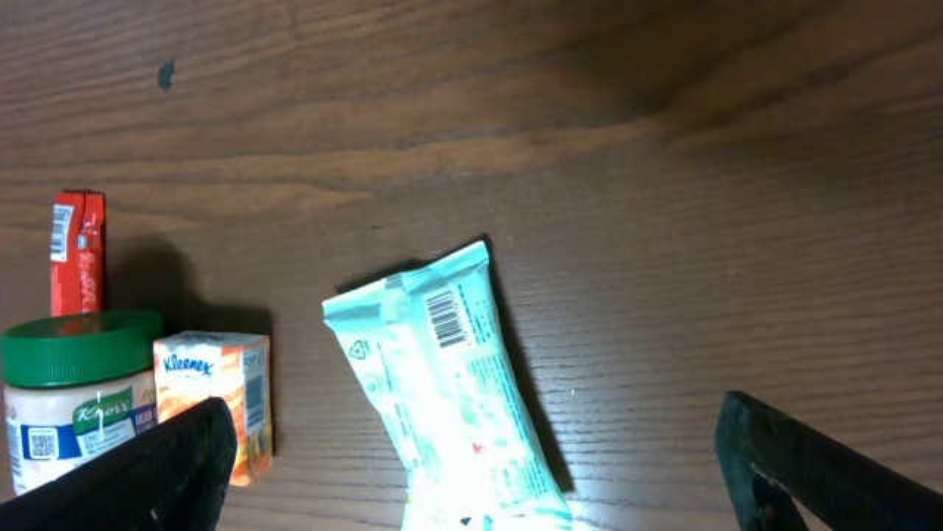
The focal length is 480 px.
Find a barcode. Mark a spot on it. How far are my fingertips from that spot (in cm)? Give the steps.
Where the fingertips would meet: pixel (466, 439), depth ~ 9.5 cm
Barcode: pixel (439, 303), depth ~ 21.5 cm
Forward = object depth - fingertip depth = 21.5 - 9.5 = 12.0 cm
Right of the fingertips ~ -1.2 cm
Down from the fingertips ~ -1.7 cm
Distance = sqrt(forward**2 + right**2 + down**2) = sqrt(12.0**2 + (-1.2)**2 + (-1.7)**2) = 12.2 cm
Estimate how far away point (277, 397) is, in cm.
25.9
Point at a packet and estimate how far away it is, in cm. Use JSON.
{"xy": [414, 325], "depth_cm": 21.5}
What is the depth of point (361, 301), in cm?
22.5
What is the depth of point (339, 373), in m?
0.249
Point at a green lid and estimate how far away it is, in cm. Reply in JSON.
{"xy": [69, 351], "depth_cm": 22.2}
